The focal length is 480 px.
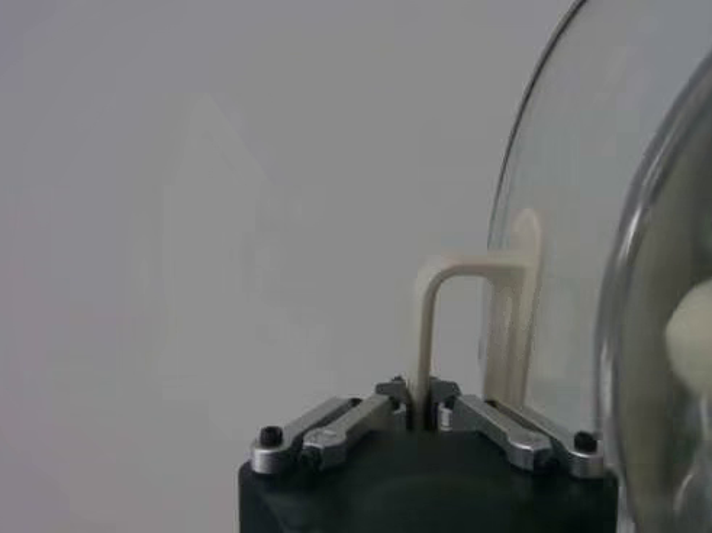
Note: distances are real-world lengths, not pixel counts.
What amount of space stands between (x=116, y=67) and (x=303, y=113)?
197mm

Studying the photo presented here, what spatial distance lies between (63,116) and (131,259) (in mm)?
161

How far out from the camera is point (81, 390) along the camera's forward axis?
547 mm

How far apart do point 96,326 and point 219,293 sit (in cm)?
14.4

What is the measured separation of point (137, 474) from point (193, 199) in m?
0.314

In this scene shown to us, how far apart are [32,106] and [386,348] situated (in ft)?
1.450

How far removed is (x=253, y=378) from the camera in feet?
1.700

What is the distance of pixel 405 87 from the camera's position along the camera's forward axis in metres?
0.465

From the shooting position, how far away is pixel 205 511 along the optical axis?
54.3cm

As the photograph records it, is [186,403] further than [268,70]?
Yes

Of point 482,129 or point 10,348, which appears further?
point 10,348

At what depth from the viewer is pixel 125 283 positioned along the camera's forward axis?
0.528m

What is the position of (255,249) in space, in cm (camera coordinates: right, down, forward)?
(-10.2, -1.7, 50.3)

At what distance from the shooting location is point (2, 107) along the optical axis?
1.714 ft

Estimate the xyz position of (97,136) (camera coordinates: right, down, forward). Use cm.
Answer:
(-26.5, -13.3, 51.3)

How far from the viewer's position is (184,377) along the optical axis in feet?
1.739

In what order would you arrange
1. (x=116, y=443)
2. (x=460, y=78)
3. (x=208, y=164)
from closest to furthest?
(x=460, y=78) < (x=208, y=164) < (x=116, y=443)

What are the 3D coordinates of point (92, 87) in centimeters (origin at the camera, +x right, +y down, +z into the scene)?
(-26.7, -18.2, 50.7)

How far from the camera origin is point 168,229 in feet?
1.689

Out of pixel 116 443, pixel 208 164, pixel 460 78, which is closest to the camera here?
pixel 460 78

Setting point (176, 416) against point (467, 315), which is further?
point (176, 416)

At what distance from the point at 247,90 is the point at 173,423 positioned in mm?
363

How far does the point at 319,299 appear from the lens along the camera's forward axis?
0.499m
